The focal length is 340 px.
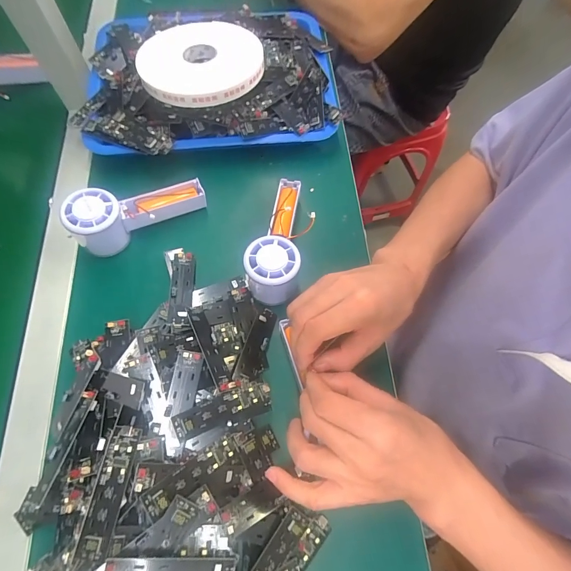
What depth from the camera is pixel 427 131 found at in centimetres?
93.2

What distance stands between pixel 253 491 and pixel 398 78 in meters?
0.837

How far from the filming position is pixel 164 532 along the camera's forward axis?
25.9 centimetres

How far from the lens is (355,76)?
797mm

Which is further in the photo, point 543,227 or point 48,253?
point 48,253

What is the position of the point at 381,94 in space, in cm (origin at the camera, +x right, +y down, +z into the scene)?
(21.6, -42.6, 76.1)

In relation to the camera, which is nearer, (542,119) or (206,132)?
(542,119)

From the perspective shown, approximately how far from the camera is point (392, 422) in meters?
0.240

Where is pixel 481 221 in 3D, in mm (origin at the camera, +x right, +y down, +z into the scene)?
(198, -64, 343)

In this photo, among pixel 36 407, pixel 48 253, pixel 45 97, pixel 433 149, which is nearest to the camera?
pixel 36 407

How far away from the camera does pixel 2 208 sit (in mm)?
881

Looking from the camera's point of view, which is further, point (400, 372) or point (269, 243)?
point (400, 372)

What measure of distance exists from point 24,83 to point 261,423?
1.905 feet

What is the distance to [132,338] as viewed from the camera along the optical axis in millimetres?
344

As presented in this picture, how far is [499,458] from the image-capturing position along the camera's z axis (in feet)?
1.138

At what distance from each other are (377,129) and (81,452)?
0.832 meters

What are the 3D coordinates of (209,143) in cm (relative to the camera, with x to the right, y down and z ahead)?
(-9.7, -18.0, 43.2)

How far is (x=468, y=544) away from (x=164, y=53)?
576 millimetres

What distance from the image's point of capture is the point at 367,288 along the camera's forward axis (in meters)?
0.285

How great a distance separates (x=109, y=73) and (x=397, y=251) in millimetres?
459

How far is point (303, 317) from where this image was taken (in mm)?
293

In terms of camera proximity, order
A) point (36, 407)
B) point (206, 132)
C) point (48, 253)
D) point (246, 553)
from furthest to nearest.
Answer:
1. point (206, 132)
2. point (48, 253)
3. point (36, 407)
4. point (246, 553)
